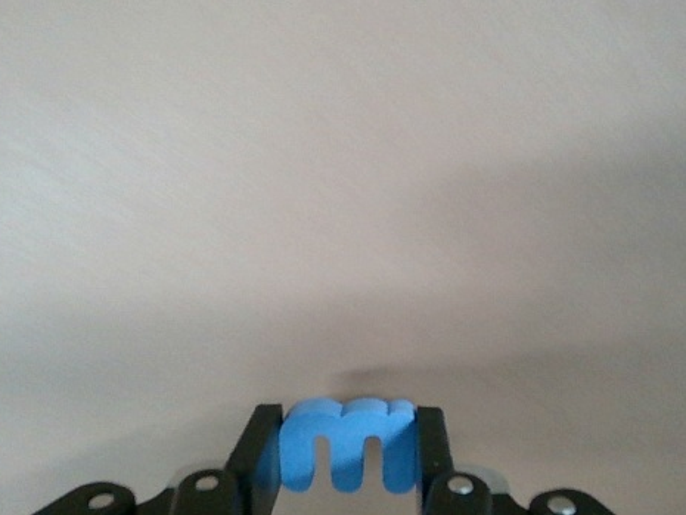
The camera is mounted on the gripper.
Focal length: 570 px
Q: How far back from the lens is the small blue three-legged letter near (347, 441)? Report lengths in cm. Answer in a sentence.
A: The estimated depth of the small blue three-legged letter near (347, 441) from the camera is 15.4 centimetres.
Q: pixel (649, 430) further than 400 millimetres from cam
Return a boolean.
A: false
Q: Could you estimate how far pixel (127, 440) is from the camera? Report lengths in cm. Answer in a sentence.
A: Measured from the camera, pixel (127, 440) is 19.5 centimetres away.
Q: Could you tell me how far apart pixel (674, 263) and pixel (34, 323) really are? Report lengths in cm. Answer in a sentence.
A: Measured in 3D, the distance from pixel (674, 263) to pixel (34, 323) is 20.4 centimetres.
